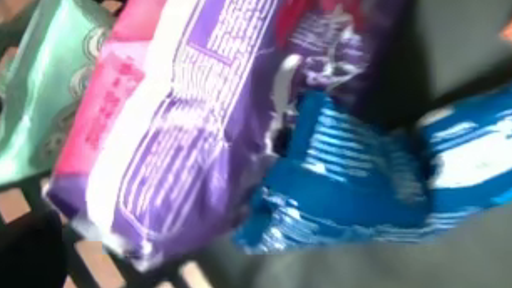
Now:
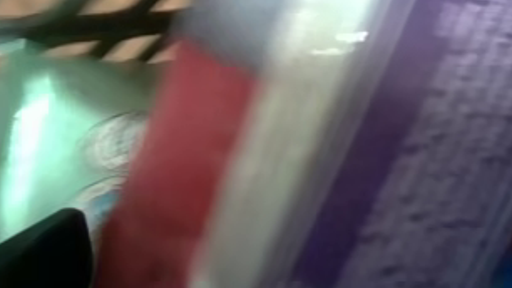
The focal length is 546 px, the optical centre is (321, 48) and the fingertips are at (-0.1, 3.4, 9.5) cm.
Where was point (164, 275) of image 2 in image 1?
[128, 69]
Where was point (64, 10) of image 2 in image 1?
out of view
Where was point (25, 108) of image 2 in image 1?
[60, 8]
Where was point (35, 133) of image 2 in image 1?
[62, 25]
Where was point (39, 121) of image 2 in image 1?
[65, 18]
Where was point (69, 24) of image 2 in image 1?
out of view
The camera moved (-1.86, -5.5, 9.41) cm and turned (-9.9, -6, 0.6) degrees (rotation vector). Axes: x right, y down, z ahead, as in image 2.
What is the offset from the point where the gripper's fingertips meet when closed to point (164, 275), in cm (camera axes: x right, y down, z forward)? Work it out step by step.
Match in image 1: (128, 69)
Lens distortion: small
Corrected for the turn = (128, 69) rotated by (9.9, 6, -0.6) degrees = (189, -23)
Disparity in y = -23 - 275 = -298 px
Pixels from centre = -23 - 48 = -71 px
Depth = (focal length * move down - pixels from centre * move ahead) / disparity = (546 * (-5.5) - (-71) * 9.41) / (-298) = (-3003 - (-668.11)) / (-298) = -2334.89 / (-298) = 7.8 cm
Right of the camera = (x - centre x) * depth / focal length = (164 - 321) * 7.8 / 546 = -2.2 cm
Down from the camera = (y - centre y) * depth / focal length = (275 - 48) * 7.8 / 546 = 3.2 cm
From the fingertips = (right, down, depth) - fingertips = (-2.2, 3.2, 7.8) - (-0.1, 3.4, 9.5) = (-2.1, -0.2, -1.7) cm
Would the fingertips close on that exact spot? maybe
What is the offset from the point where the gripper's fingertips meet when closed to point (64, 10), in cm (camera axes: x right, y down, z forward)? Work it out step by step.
Match in image 1: out of view, so can't triangulate
Depth: about 9.5 cm
Right of the camera = (x - centre x) * depth / focal length = (64 - 321) * 9.5 / 546 = -4.5 cm
Down from the camera = (y - centre y) * depth / focal length = (10 - 48) * 9.5 / 546 = -0.7 cm
From the fingertips = (right, down, depth) - fingertips = (-4.5, -0.7, 9.5) - (-0.1, 3.4, 9.5) = (-4.4, -4.1, 0.0) cm
Would the fingertips close on that exact spot? no
